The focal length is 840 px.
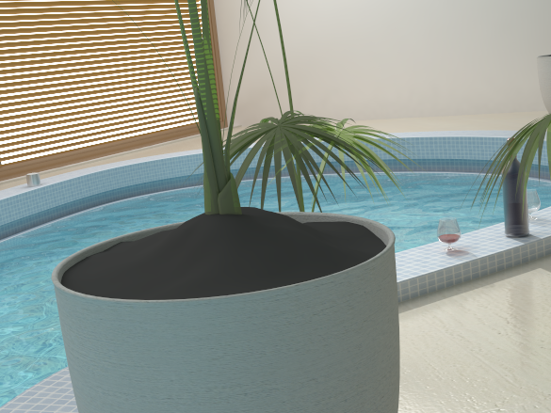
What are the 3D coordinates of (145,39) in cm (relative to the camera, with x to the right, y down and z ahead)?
(-167, -214, 1059)

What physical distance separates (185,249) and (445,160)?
639cm

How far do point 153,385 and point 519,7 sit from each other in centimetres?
883

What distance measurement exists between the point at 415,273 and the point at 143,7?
26.4 feet

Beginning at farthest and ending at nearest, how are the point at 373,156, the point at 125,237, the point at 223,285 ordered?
the point at 373,156
the point at 125,237
the point at 223,285

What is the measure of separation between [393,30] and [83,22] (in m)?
3.71

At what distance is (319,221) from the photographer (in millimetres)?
1869

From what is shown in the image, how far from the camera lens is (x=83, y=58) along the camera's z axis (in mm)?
9720

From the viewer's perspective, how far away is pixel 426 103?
10126 millimetres

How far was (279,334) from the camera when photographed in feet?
4.38

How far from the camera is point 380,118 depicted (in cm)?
1048

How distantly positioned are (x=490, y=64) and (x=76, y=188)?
4975 mm

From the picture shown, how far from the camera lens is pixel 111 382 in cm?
140

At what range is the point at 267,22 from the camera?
11036 millimetres

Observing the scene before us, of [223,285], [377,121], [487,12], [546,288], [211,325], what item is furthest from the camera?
[377,121]

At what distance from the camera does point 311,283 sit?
134 cm

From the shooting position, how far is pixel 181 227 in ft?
5.31

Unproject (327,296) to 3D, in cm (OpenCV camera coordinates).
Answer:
(8, 15, 136)

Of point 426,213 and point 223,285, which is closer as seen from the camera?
point 223,285

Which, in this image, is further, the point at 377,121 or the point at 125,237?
the point at 377,121

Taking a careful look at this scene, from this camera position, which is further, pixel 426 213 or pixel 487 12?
pixel 487 12

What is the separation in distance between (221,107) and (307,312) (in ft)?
34.1

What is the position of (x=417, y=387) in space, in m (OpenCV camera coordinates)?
(0.41, 0.53, 2.47)
